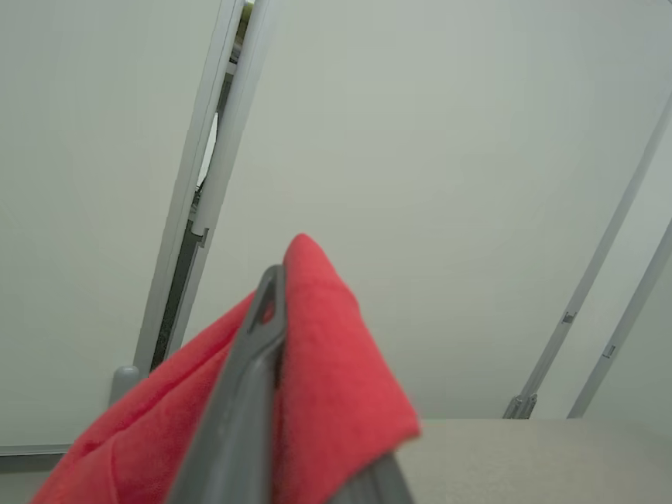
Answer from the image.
Along the camera's viewing axis, point (321,222) is 684 mm out.
Along the camera's viewing axis, point (78,238) is 498 mm out.
Along the camera's viewing axis, point (502,349) is 1108 mm out.
Along the camera's viewing axis, point (465,186) is 817 mm out.
Along the camera's viewing axis, point (209,0) is 485 mm out.
